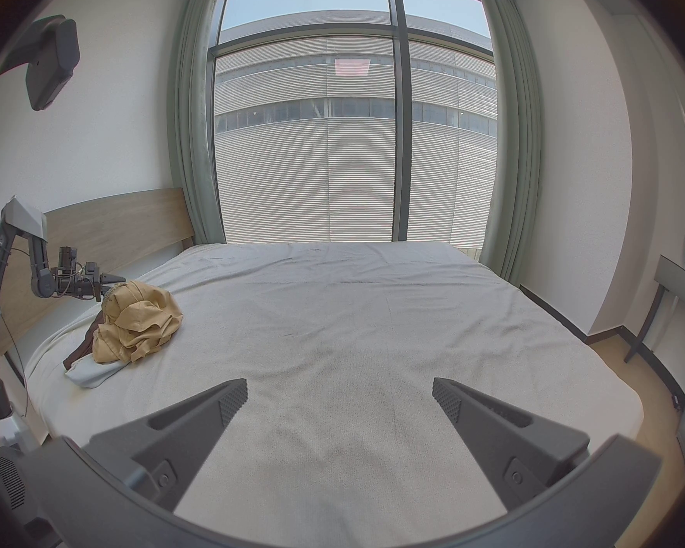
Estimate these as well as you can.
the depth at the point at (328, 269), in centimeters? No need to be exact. 91 cm.
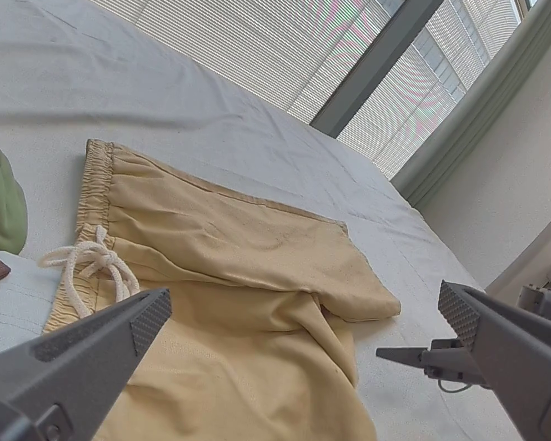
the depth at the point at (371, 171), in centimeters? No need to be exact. 132 cm.
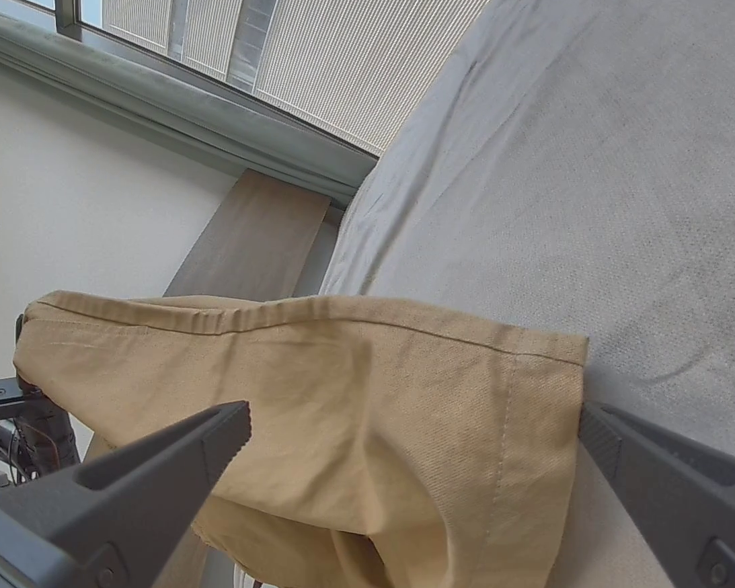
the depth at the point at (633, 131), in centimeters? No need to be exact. 16 cm.
